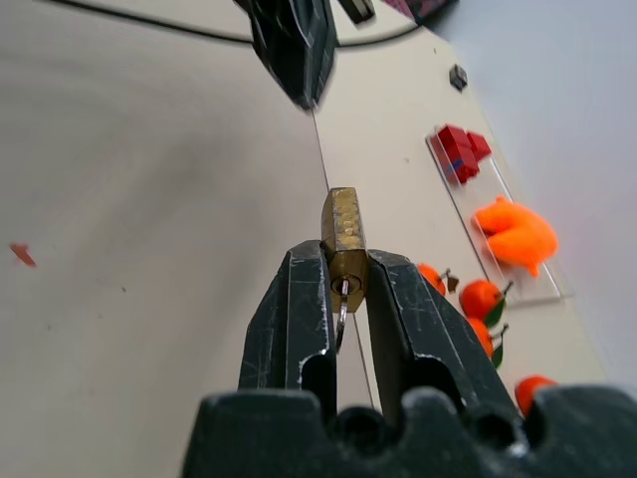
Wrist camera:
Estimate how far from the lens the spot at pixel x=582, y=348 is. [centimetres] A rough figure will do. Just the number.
46
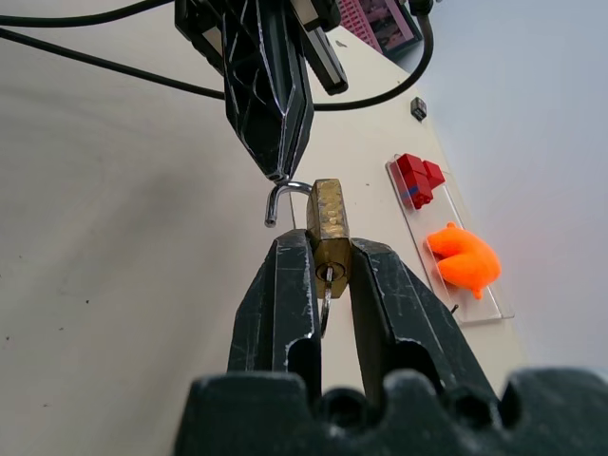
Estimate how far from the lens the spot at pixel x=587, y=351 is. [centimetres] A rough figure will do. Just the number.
45
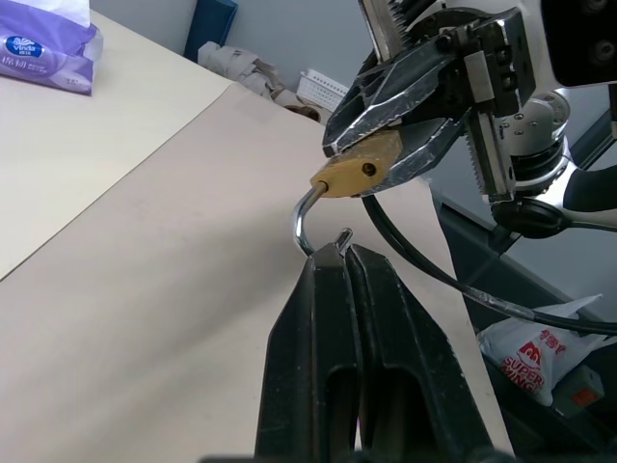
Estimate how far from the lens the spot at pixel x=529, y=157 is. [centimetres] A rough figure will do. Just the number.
30
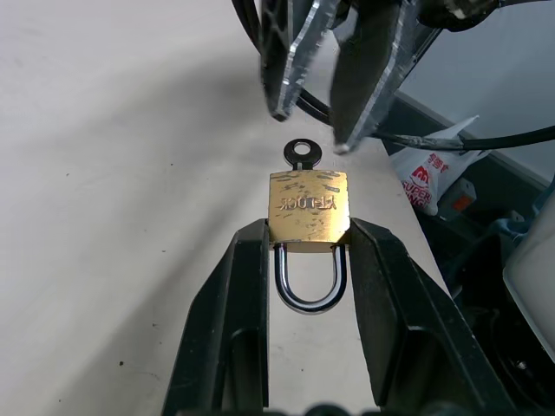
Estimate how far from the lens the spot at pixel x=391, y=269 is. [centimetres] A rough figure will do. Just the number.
7
